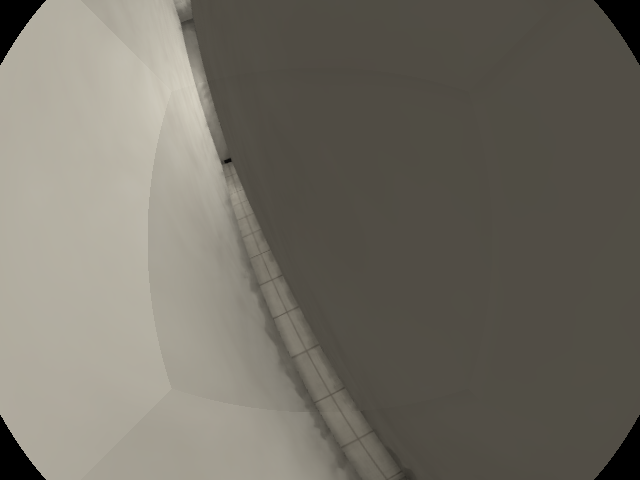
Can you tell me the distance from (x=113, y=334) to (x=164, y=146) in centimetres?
54.5

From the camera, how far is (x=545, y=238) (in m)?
0.034

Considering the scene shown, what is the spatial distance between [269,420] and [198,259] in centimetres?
40.6

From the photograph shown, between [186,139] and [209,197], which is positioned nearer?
[186,139]

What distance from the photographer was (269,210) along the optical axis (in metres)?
0.616

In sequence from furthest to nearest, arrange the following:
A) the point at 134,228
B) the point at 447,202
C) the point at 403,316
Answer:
the point at 134,228, the point at 403,316, the point at 447,202

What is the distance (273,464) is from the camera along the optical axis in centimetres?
22.1

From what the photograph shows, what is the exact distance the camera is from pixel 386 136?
0.255 ft

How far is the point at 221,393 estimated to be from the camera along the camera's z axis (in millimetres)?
252

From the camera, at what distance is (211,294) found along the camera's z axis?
462 millimetres

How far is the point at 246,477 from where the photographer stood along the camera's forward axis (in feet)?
0.472

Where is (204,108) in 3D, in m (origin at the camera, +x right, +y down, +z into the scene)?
(-2.057, -2.342, 3.046)

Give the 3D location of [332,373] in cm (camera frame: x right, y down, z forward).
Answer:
(8.1, 86.2, 123.7)

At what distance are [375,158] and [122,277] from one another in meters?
0.258

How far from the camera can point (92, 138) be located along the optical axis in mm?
142

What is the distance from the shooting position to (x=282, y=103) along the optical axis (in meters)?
0.163

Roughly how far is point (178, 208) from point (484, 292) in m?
0.574

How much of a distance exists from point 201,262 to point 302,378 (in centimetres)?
113.6

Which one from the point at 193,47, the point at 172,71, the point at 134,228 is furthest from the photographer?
the point at 193,47

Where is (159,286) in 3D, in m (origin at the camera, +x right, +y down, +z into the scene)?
(-0.222, 0.064, 0.243)

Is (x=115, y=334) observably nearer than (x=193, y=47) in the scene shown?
Yes

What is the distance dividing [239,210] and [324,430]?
8.163 ft
